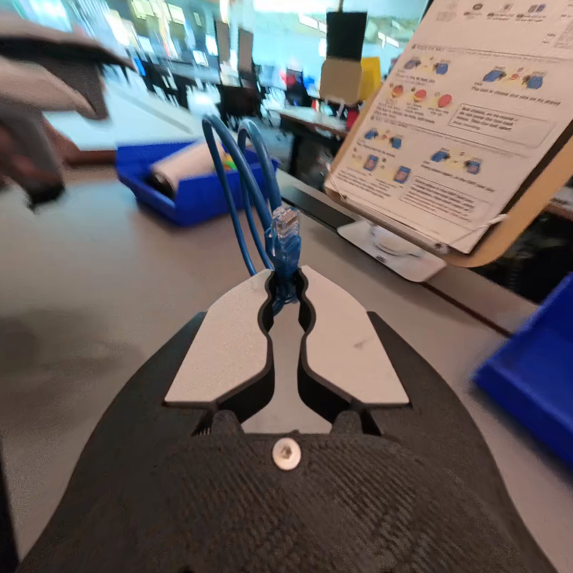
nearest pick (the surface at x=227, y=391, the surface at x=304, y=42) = the surface at x=227, y=391
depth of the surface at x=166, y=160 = 57.1 cm
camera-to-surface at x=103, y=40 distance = 385.0 cm
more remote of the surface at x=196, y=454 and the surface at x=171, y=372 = the surface at x=171, y=372
